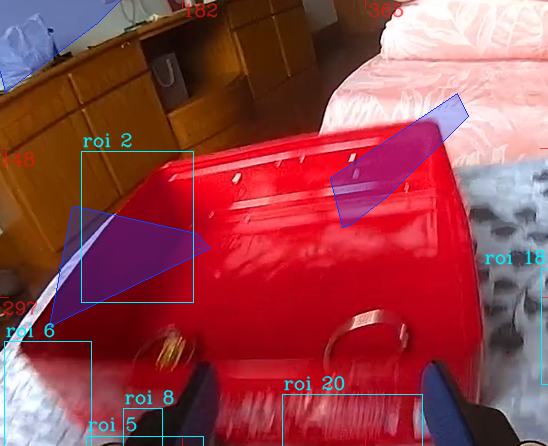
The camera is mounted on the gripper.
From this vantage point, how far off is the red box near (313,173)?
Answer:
It's roughly 0.362 meters from the lens.
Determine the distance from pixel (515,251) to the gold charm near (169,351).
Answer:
About 0.238 meters apart.
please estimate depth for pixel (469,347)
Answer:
0.143 meters.
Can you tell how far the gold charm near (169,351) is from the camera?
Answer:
It's roughly 0.276 meters from the lens.
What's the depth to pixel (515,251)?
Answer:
0.264 meters from the camera.
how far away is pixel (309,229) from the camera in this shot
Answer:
Looks like 0.355 meters.
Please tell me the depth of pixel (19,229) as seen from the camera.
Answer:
It's roughly 1.559 meters from the lens.
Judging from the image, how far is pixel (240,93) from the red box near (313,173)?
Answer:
About 1.966 meters.
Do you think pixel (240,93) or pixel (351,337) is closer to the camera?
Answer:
Pixel (351,337) is in front.
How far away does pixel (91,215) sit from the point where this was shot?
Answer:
1.636 meters or so.
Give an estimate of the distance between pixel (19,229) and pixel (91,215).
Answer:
Just about 0.314 meters.
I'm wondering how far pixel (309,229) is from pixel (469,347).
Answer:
Straight line: 0.219 meters.
